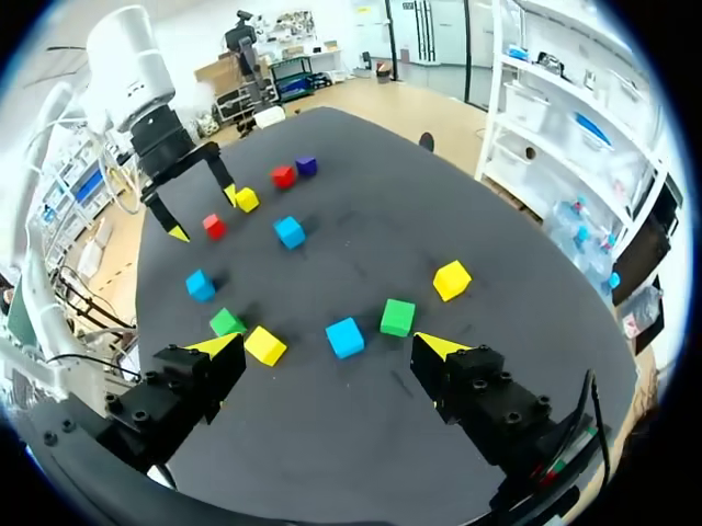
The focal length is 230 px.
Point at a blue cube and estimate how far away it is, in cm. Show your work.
Position in the image: (344, 336)
Edge pixels: (332, 344), (359, 332)
Size in pixels = √((359 − 332)² + (344 − 332)²) = 30 px
Physical size ≈ 2.9 cm
Distance from the camera = focal length × physical size / size in pixels = 230 × 2.9 / 30 = 22.2 cm
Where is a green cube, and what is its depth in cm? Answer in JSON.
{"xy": [398, 315], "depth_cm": 22.2}
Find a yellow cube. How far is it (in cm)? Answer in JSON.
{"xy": [452, 278], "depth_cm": 23.3}
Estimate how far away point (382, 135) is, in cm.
50.4
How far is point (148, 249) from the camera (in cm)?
40.3
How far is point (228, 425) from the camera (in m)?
0.19
